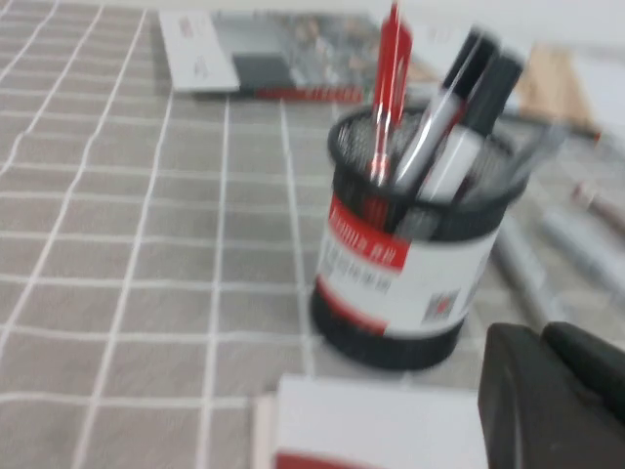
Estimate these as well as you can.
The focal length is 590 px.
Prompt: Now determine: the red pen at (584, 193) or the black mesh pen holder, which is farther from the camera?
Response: the red pen

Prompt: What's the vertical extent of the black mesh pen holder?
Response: 10.2 centimeters

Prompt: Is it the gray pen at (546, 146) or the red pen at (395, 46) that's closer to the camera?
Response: the gray pen

